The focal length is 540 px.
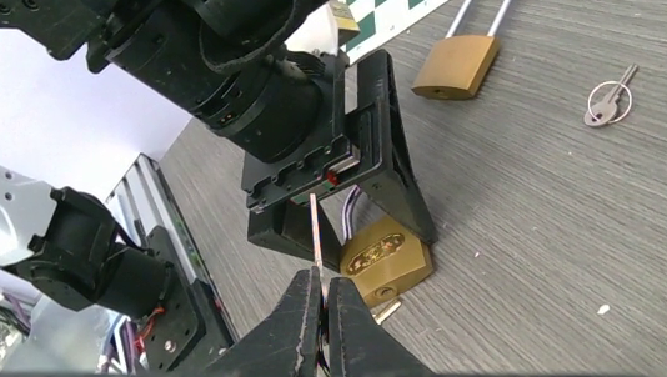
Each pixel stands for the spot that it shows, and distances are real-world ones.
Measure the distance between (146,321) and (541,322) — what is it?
0.38 metres

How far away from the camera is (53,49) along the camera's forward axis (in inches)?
9.33

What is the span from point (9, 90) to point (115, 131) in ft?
0.45

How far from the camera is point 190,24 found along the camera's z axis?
251mm

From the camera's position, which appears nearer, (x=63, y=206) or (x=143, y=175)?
(x=63, y=206)

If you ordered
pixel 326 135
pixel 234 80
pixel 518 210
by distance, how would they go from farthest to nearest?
pixel 518 210 → pixel 326 135 → pixel 234 80

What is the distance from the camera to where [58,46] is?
0.24m

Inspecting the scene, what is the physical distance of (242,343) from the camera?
0.303 ft

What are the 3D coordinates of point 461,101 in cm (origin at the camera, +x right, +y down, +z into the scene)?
(9.2, -6.2, 39.1)

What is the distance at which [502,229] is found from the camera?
315 millimetres

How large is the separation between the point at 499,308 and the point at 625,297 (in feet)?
0.21

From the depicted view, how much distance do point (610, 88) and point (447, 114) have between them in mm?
113

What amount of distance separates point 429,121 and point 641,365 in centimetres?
22.5

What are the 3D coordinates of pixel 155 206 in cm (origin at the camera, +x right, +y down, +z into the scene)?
(-22.0, 2.3, 66.7)

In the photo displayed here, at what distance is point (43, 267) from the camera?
1.425ft

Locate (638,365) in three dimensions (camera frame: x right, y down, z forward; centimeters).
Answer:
(13.5, 7.8, 23.2)

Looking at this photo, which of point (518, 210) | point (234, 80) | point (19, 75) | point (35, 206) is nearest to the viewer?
point (234, 80)

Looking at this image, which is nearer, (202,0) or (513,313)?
(202,0)

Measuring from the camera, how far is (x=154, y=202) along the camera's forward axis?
67.6 centimetres

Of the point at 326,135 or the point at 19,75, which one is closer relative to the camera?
the point at 326,135

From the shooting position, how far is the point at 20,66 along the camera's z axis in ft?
2.23

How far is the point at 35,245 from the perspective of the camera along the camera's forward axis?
1.414 ft

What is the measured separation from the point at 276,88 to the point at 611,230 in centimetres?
18.5
